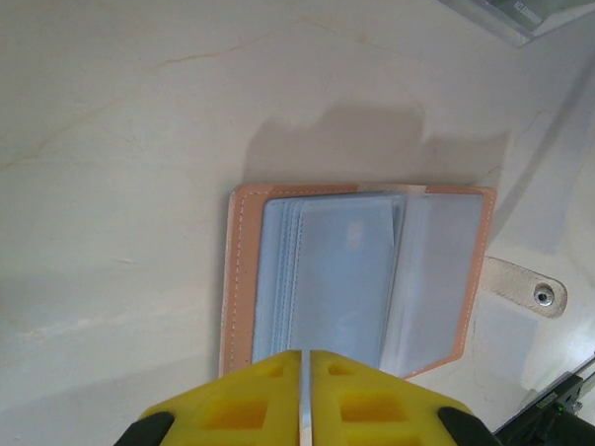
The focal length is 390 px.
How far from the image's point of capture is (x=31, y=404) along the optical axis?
0.107 metres

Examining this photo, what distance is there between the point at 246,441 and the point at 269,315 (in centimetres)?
8.0

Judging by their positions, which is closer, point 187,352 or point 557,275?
point 187,352

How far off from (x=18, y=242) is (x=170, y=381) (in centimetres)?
6.6

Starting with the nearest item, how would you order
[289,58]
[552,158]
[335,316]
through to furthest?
1. [289,58]
2. [335,316]
3. [552,158]

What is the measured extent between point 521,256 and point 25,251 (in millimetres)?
299

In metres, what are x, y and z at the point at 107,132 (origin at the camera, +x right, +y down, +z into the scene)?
(-0.050, -0.024, 0.102)

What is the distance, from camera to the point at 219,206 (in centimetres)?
12.7

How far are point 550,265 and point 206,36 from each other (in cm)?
33.1

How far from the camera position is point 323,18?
0.436 ft

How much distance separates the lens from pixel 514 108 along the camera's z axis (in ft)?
0.738

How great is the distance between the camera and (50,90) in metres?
0.093

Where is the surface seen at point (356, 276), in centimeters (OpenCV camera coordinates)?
(2.4, 2.2, 15.8)

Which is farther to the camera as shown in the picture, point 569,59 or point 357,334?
point 569,59

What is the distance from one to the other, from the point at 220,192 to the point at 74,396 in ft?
0.244

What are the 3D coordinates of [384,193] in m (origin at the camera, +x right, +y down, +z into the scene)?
(0.037, -0.012, 0.163)

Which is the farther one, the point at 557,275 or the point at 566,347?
the point at 566,347

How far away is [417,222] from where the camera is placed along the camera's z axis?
0.599 ft

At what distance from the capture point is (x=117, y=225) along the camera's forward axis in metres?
0.109

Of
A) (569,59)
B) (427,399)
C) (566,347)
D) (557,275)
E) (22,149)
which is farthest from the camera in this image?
(566,347)

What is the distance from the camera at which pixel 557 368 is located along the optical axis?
41.5 cm

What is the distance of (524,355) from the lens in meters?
0.340

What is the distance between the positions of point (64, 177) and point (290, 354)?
72 mm
